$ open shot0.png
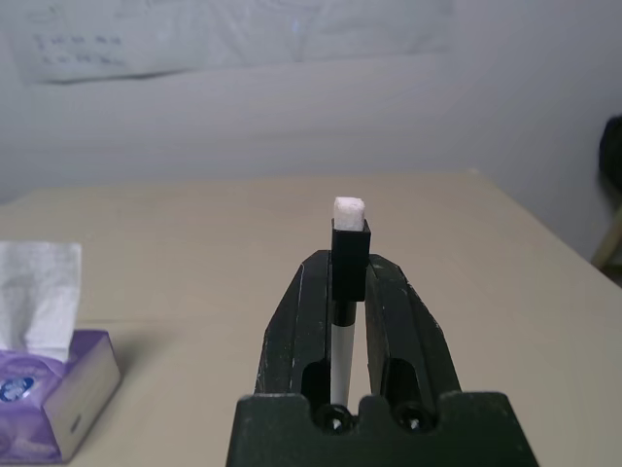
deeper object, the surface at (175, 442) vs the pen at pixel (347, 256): The surface at (175, 442)
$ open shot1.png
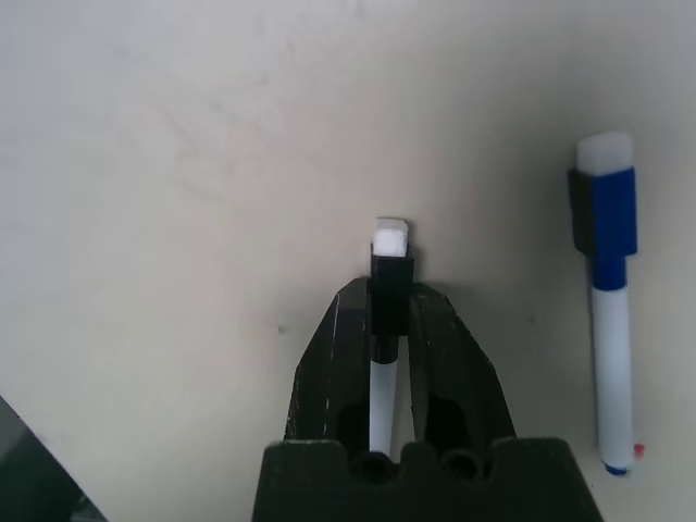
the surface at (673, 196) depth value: 11cm
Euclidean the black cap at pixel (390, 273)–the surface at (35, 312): 11cm
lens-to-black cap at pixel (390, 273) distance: 12cm
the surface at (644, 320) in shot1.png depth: 13cm
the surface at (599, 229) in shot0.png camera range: 148cm
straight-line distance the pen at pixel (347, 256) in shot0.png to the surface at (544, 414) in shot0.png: 31cm
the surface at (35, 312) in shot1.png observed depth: 13cm
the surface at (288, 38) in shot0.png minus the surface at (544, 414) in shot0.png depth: 93cm
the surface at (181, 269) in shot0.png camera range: 61cm
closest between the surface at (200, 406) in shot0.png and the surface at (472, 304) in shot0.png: The surface at (200, 406) in shot0.png
